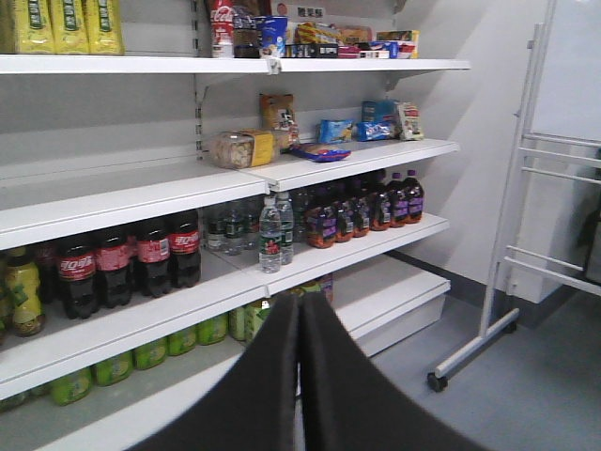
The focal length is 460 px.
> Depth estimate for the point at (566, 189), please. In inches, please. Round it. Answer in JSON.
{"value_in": 66}
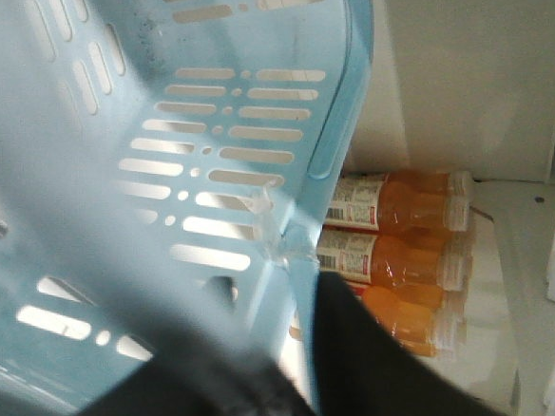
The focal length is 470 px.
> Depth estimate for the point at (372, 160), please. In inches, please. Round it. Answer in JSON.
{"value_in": 25}
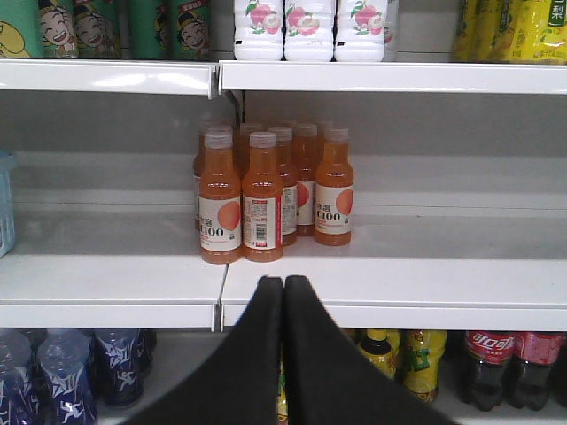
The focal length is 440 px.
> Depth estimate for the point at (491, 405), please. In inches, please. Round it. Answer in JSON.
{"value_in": 30}
